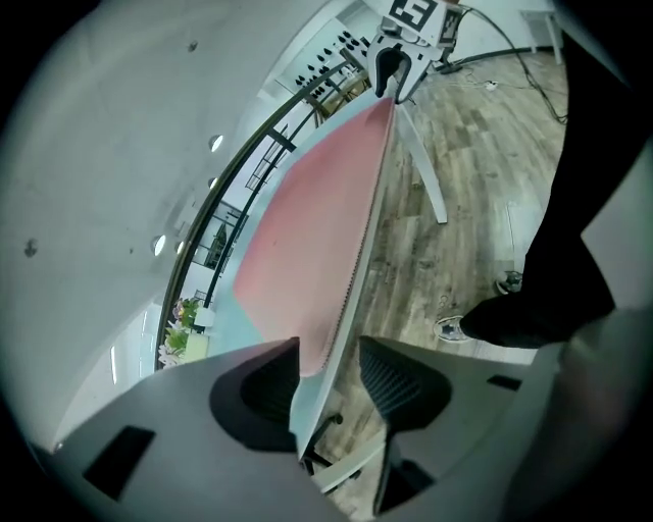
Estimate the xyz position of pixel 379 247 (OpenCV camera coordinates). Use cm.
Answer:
(36.8, -10.4, 104.7)

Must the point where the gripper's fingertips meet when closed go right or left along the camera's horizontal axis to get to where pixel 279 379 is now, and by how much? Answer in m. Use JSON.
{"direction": "left", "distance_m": 0.033}

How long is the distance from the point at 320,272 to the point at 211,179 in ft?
23.957

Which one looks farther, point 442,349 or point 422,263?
point 422,263

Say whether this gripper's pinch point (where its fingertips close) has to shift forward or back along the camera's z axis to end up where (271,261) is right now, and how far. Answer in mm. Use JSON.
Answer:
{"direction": "forward", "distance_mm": 87}

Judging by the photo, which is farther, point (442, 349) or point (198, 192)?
point (198, 192)

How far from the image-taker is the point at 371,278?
38.90 inches

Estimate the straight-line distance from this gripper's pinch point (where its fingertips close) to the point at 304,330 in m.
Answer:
0.027

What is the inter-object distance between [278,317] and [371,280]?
910 millimetres

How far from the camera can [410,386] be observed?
51 millimetres

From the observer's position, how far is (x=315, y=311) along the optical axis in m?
0.118

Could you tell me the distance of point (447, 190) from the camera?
794 mm

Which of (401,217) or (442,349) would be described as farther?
(401,217)

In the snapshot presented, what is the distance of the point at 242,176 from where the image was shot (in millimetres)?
5635

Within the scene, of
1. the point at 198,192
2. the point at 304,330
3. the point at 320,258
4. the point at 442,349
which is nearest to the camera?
the point at 304,330

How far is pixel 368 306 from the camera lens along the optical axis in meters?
0.917

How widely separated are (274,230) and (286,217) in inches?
1.26

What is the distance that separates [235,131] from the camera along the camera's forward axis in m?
3.520

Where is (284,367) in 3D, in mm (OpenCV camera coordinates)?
(-23, 56, 70)

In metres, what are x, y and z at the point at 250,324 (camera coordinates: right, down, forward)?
(-0.121, 0.100, 0.219)

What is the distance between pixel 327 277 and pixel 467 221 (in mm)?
958

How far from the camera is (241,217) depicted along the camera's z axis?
871mm

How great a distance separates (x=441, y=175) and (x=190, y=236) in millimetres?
1628

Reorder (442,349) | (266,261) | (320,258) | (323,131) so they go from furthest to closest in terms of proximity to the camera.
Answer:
1. (442,349)
2. (323,131)
3. (266,261)
4. (320,258)

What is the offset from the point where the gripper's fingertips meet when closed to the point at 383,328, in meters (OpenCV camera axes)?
(0.306, 0.322, 0.680)

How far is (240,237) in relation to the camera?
27.01 inches

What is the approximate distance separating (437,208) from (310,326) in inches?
34.45
